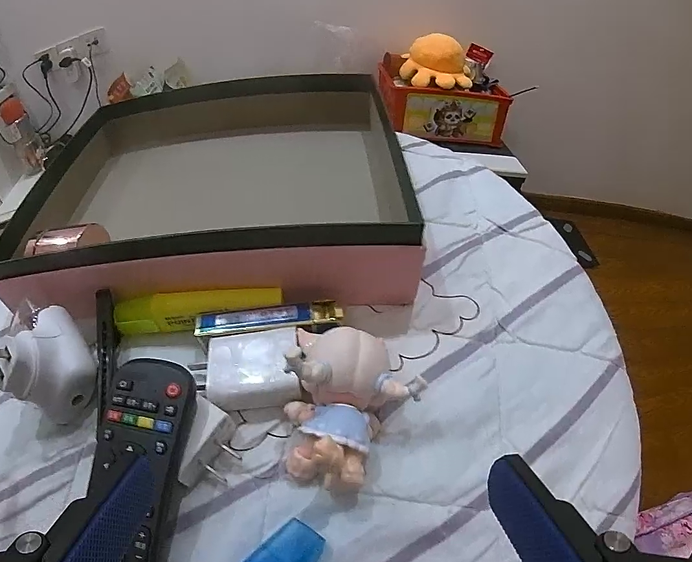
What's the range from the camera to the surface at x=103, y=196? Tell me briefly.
0.313 m, roughly.
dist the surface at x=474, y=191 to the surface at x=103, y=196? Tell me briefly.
0.325 m
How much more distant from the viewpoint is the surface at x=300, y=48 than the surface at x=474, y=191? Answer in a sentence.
I'd say 0.670 m.
